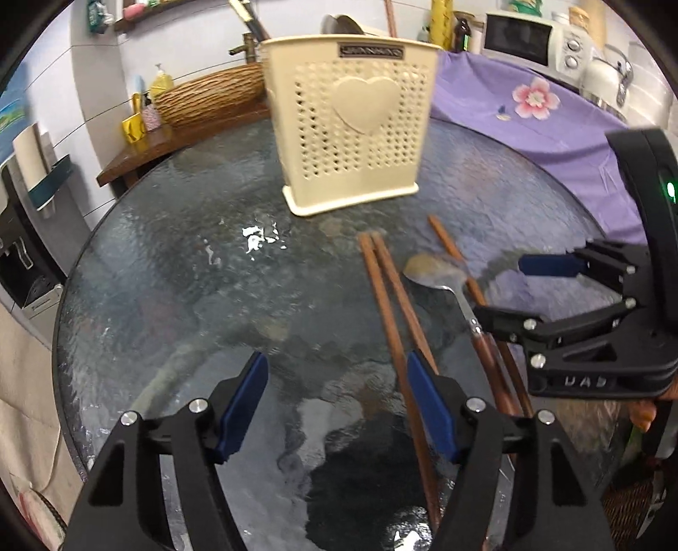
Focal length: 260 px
Has the wicker basin near x=203, y=98 got more than 20 centimeters of space between it and the camera? (Y/N)

Y.

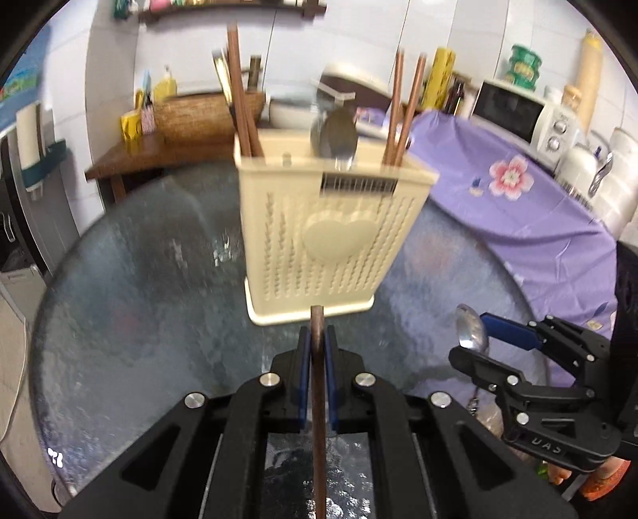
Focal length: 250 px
Has the metal spoon near x=339, y=138 got more than 10 centimeters of space between it and the camera? (Y/N)

Y.

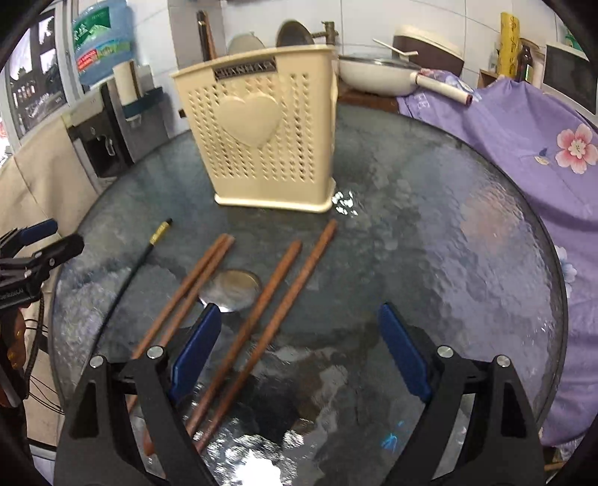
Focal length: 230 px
Has pixel x=256, y=352 got more than 30 centimeters of space between it and the camera? (Y/N)

N.

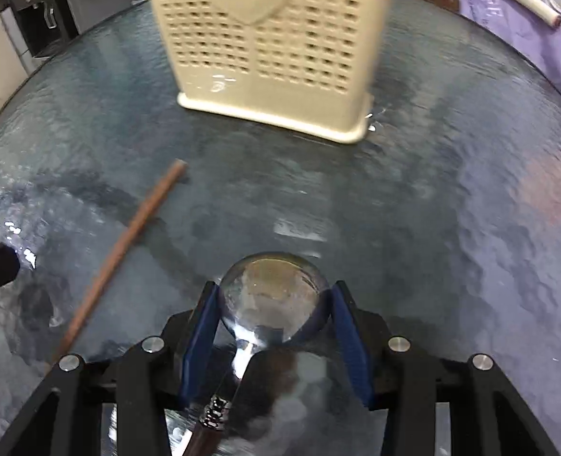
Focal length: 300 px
Has the chopstick near x=117, y=252 got more than 8 centimeters of space between it and the camera? (Y/N)

Y.

